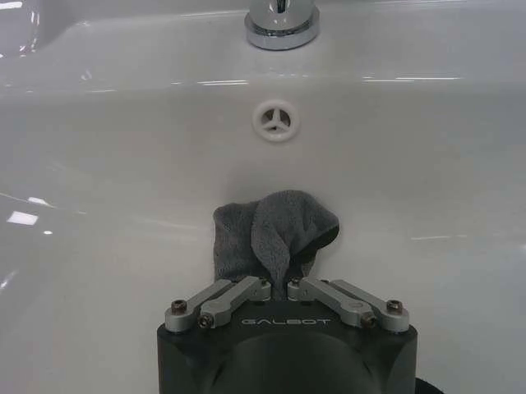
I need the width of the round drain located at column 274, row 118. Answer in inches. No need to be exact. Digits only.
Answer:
1
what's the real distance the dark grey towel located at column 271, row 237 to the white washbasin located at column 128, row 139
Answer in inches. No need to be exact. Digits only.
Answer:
5
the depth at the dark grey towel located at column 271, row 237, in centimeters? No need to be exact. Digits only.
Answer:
19
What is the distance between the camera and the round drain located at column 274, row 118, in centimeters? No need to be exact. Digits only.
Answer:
20
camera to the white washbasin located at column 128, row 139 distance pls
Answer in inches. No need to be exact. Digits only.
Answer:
8
